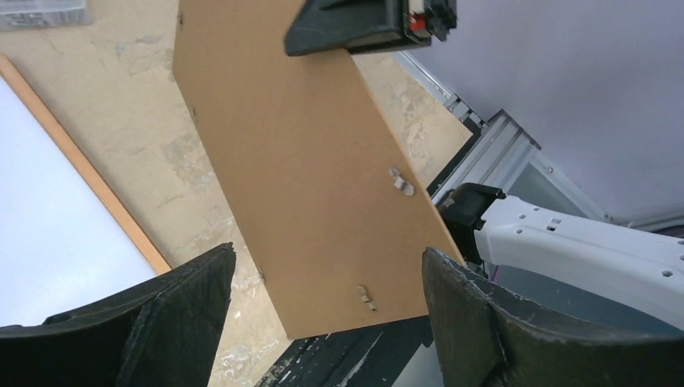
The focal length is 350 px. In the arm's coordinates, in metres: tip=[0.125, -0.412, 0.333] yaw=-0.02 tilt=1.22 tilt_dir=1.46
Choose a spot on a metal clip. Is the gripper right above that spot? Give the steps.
Metal clip: pixel (402, 185)
Going straight down, the gripper lands at: (281, 300)
Gap right in the picture ~ 0.048 m
Gap up in the picture ~ 0.048 m
Picture right, in the arm's axes = (cos(yaw), sin(yaw)) = (cos(-0.02), sin(-0.02)) = (1.000, -0.020)
Picture up, in the arm's axes = (-sin(yaw), cos(yaw)) = (0.020, 1.000)
Move = gap right * picture right + gap up * picture up = 0.048 * (1.000, -0.020) + 0.048 * (0.020, 1.000) = (0.049, 0.047) m
Target = tip + move = (0.125, -0.412) + (0.049, 0.047) = (0.174, -0.365) m
Distance to move = sqrt(0.049**2 + 0.047**2) = 0.068 m
Lined up (within 0.02 m)? 0.068 >= 0.02, so no
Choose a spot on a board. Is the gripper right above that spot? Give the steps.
Board: pixel (302, 148)
Going straight down, the gripper lands at: (281, 300)
Gap right in the picture ~ -0.003 m
Gap up in the picture ~ 0.100 m
Picture right, in the arm's axes = (cos(yaw), sin(yaw)) = (cos(-0.02), sin(-0.02)) = (1.000, -0.020)
Picture up, in the arm's axes = (-sin(yaw), cos(yaw)) = (0.020, 1.000)
Move = gap right * picture right + gap up * picture up = -0.003 * (1.000, -0.020) + 0.100 * (0.020, 1.000) = (-0.001, 0.100) m
Target = tip + move = (0.125, -0.412) + (-0.001, 0.100) = (0.124, -0.312) m
Distance to move = sqrt((-0.001)**2 + 0.100**2) = 0.100 m
Lined up (within 0.02 m)? 0.100 >= 0.02, so no
